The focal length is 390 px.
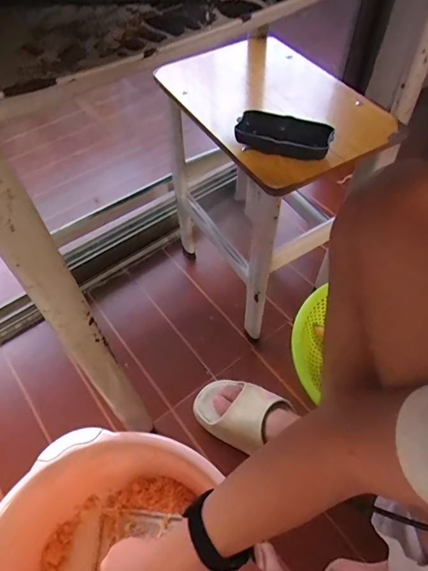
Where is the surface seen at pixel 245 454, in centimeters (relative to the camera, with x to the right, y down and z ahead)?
(5.4, 28.7, 66.2)

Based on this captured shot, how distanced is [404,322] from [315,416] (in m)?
0.097

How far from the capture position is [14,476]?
66.3 cm

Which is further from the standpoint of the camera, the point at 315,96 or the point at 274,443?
the point at 315,96

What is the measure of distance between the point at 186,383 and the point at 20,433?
1.026 ft

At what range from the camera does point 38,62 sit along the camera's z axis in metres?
0.235

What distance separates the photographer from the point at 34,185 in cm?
111.8

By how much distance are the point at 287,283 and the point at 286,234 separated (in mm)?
130

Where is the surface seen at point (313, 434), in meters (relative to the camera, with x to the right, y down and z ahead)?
(0.074, 0.112, 0.291)

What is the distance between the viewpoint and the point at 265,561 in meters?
0.468

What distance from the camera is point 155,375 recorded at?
76.5cm

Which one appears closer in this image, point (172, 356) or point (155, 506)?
point (155, 506)

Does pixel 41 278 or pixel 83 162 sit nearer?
pixel 41 278

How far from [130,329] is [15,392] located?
24.5 cm

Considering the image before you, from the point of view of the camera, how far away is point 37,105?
3.173 feet

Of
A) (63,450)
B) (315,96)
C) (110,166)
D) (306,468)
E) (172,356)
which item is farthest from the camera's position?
(110,166)

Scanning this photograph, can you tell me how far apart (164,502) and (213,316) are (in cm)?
36.0

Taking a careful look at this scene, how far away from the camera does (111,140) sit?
3.140 feet

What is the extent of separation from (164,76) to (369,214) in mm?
425

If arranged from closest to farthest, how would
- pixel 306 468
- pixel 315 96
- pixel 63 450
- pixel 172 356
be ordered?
pixel 306 468
pixel 63 450
pixel 315 96
pixel 172 356

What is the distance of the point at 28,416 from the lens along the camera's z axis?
2.369ft

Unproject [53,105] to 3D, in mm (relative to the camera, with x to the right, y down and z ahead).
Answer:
(-394, -441, 955)

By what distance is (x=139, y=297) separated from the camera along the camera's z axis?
0.856m
